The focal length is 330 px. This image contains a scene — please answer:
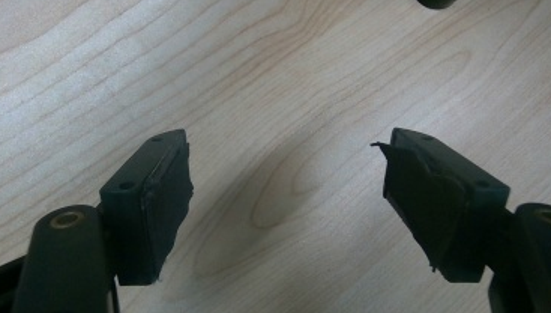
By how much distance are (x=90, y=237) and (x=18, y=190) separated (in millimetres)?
85

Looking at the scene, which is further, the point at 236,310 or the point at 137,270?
the point at 236,310

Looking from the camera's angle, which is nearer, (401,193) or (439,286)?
(401,193)

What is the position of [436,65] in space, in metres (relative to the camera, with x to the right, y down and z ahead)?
(0.073, -0.042, 0.151)

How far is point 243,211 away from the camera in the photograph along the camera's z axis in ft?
0.440

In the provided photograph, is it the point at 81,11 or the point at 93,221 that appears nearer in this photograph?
the point at 93,221

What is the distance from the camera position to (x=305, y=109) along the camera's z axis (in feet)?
0.460

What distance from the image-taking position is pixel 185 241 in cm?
13.0

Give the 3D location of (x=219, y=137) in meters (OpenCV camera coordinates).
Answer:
(-0.023, -0.008, 0.134)

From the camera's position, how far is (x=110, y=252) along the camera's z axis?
0.068 metres

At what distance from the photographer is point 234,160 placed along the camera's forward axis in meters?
0.135

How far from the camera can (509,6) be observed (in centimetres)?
15.8

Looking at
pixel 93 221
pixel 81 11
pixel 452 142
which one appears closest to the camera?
pixel 93 221

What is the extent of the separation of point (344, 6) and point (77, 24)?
0.369ft

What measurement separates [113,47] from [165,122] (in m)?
0.037

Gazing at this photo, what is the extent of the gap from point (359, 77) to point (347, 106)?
0.014m

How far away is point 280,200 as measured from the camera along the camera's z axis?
13.7cm

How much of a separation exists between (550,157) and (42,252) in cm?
20.0

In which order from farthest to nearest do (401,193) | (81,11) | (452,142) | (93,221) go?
(452,142), (81,11), (401,193), (93,221)

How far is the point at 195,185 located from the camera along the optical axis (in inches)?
5.19

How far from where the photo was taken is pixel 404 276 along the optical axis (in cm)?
14.3

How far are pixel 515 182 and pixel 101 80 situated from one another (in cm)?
18.8

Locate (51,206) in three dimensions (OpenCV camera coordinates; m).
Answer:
(-0.087, 0.020, 0.123)
